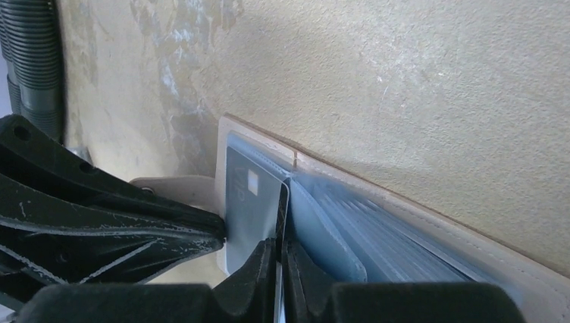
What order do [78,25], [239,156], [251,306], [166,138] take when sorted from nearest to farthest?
[251,306], [239,156], [166,138], [78,25]

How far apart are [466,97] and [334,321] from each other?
0.257ft

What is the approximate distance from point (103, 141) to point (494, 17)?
0.366 metres

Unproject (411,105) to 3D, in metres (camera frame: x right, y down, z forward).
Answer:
(0.040, -0.018, 0.103)

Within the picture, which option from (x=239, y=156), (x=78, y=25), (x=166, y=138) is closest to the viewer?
(x=239, y=156)

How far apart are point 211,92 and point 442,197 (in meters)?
0.130

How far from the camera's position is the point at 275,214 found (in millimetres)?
149

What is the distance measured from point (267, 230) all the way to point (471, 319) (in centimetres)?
12.9

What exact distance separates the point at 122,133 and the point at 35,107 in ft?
0.682

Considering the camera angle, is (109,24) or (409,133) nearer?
(409,133)

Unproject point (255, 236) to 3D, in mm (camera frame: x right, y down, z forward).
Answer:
(-15, 38, 166)

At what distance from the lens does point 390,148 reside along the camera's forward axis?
0.112 metres

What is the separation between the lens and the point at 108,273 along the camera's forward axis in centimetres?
18.0

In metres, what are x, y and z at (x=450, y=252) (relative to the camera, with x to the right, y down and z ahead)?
(0.051, 0.028, 0.100)

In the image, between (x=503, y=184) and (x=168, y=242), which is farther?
(x=168, y=242)

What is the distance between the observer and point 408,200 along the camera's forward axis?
4.36 inches

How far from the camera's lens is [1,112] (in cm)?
61.7

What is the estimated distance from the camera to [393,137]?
0.110 meters

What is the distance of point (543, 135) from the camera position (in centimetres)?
8.1

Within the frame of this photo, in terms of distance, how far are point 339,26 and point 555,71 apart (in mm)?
64

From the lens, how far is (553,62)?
0.077 m

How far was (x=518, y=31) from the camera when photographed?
3.15 inches

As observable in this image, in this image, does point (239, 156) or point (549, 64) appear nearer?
point (549, 64)
